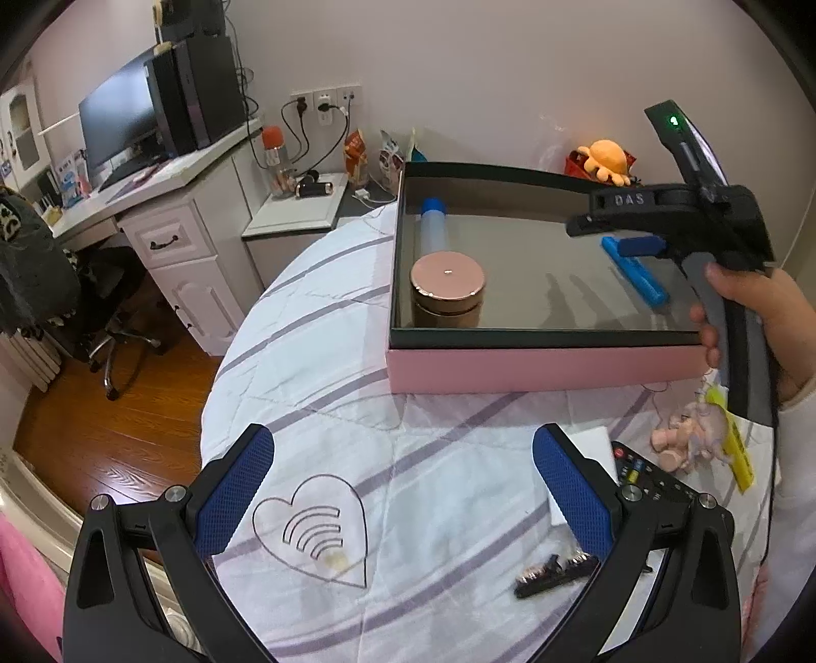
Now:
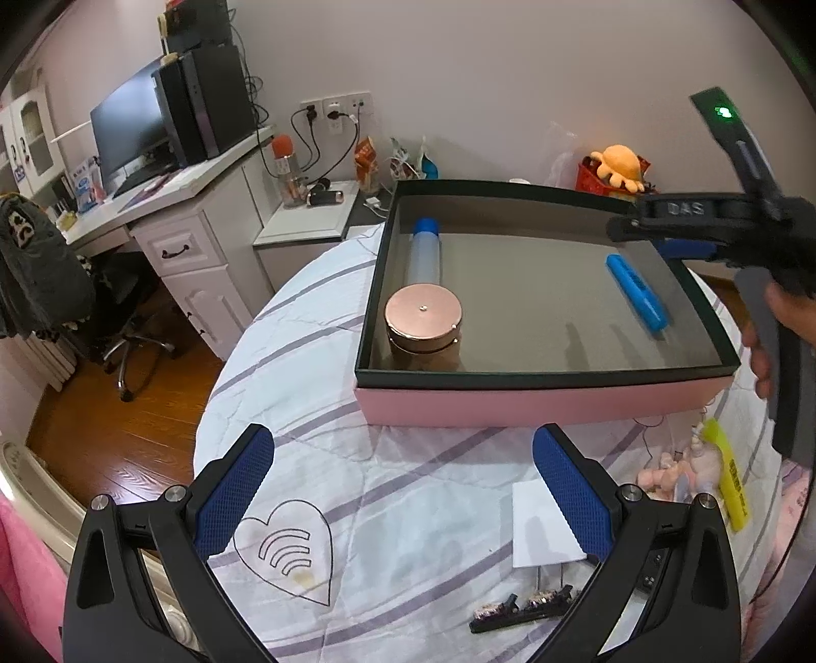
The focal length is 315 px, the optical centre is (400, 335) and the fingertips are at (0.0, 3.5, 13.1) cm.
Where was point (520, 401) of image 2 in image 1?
[543, 362]
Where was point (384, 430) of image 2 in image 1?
[409, 398]
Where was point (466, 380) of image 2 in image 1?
[496, 338]
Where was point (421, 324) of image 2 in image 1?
[447, 286]
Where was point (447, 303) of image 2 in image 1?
[470, 268]
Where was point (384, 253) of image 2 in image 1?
[400, 226]
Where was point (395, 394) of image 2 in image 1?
[427, 356]
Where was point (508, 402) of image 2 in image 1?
[532, 363]
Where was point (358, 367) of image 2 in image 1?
[393, 326]
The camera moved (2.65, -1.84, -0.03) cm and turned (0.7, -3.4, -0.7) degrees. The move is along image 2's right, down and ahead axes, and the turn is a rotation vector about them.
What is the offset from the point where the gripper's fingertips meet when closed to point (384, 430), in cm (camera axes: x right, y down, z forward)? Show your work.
Same point in image 1: (409, 398)
Lens distortion: small
Corrected for the turn = (409, 398) rotated by (-0.7, 3.4, 0.7) degrees = (427, 402)
Parallax in x = 427 - 384 = 43 px
Pixels from centre = 427 - 400 = 27 px
Depth = (focal length * move right - pixels from centre * move ahead) / parallax = (315 * 2.65 - 27 * (-0.03)) / 43 = (834.75 - (-0.81)) / 43 = 835.56 / 43 = 19.4 cm
Right of the camera = (x - centre x) * depth / focal length = (384 - 400) * 19.4 / 315 = -1.0 cm
Down from the camera = (y - centre y) * depth / focal length = (430 - 335) * 19.4 / 315 = 5.9 cm
Offset = (right, down, depth) - fingertips = (-1.0, 5.9, 19.4) - (0.0, 3.5, 13.1) = (-1.0, 2.4, 6.3) cm
Would closing now pinch that exact spot? no
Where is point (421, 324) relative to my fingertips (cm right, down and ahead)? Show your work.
Same point in image 1: (447, 286)
Lens distortion: small
Corrected for the turn = (447, 286) rotated by (-0.7, 3.4, 0.7) degrees = (467, 290)
Parallax in x = 467 - 421 = 46 px
Pixels from centre = 467 - 400 = 67 px
Depth = (focal length * move right - pixels from centre * move ahead) / parallax = (315 * 2.65 - 67 * (-0.03)) / 46 = (834.75 - (-2.01)) / 46 = 836.76 / 46 = 18.2 cm
Right of the camera = (x - centre x) * depth / focal length = (421 - 400) * 18.2 / 315 = 1.2 cm
Down from the camera = (y - centre y) * depth / focal length = (324 - 335) * 18.2 / 315 = -0.6 cm
Offset = (right, down, depth) - fingertips = (1.2, -0.6, 18.2) - (0.0, 3.5, 13.1) = (1.2, -4.1, 5.1) cm
Would closing now pinch that exact spot? no
